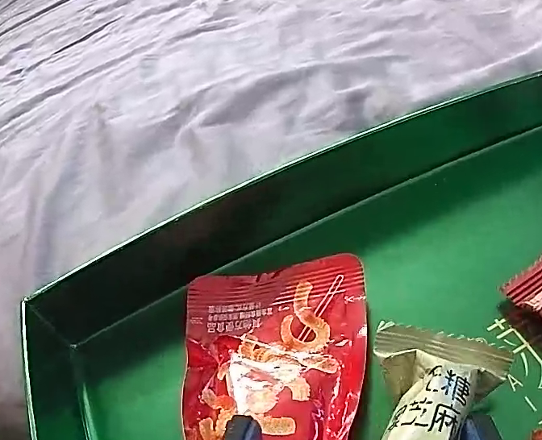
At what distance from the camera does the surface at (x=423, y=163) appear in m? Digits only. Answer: 0.20
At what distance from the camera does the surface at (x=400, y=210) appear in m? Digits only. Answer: 0.19
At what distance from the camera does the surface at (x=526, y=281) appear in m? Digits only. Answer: 0.15
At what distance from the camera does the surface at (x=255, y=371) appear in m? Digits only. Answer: 0.15
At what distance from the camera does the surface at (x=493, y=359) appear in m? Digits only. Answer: 0.12
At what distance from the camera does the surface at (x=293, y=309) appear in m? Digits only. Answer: 0.16
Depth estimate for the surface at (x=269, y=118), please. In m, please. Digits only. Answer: 0.24
